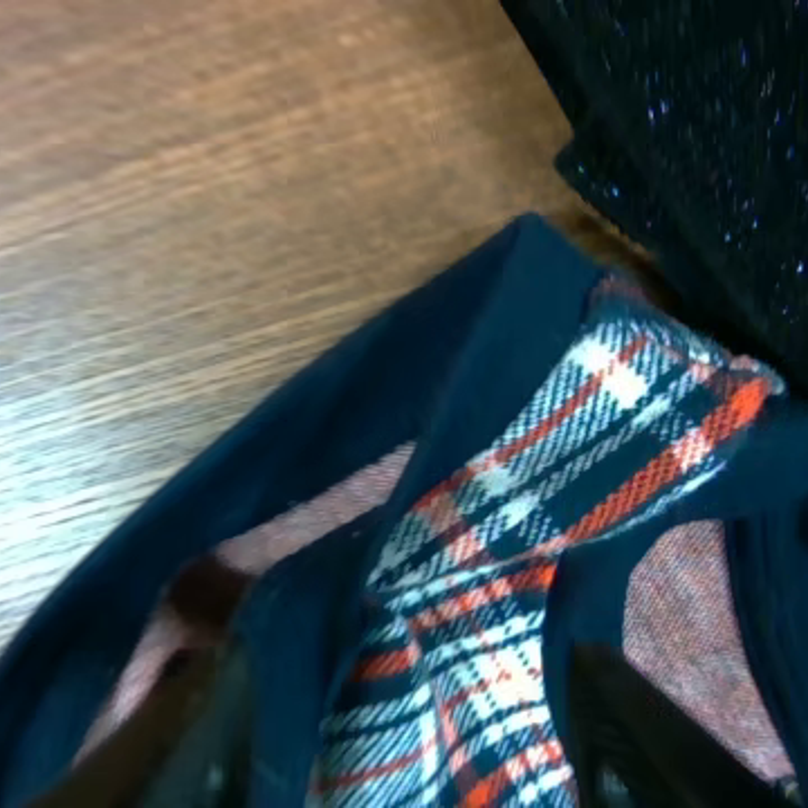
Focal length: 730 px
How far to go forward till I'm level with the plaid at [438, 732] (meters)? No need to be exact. 0.04 meters
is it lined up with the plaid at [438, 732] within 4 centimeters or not no
